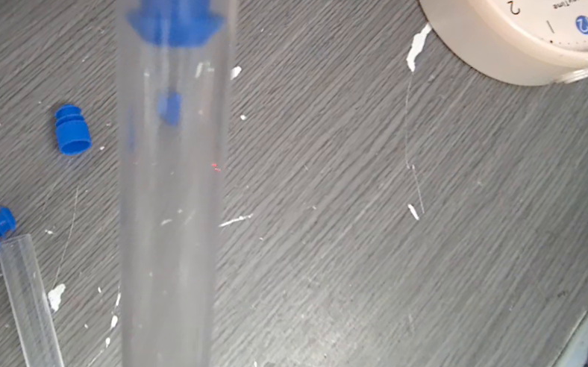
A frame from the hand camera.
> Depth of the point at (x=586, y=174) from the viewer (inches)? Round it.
approximately 13 inches
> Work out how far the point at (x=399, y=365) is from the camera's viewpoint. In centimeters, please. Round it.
approximately 27 centimeters
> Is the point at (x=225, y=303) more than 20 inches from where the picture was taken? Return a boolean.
false
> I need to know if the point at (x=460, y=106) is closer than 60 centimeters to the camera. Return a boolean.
true
